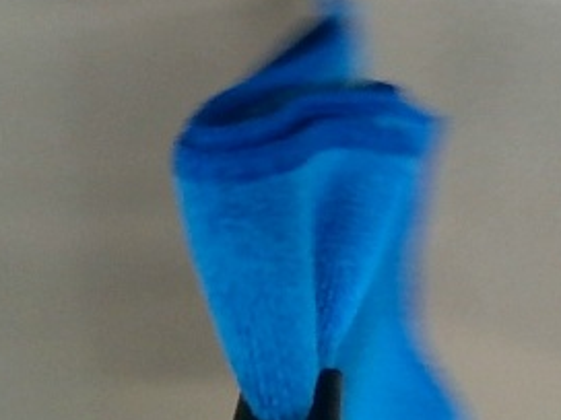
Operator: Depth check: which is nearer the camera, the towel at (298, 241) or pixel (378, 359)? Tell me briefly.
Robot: Pretty sure it's the towel at (298, 241).
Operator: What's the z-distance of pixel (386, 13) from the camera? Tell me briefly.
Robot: About 29.7 centimeters from the camera.
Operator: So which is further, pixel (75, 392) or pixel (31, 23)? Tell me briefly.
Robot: Pixel (75, 392) is more distant.
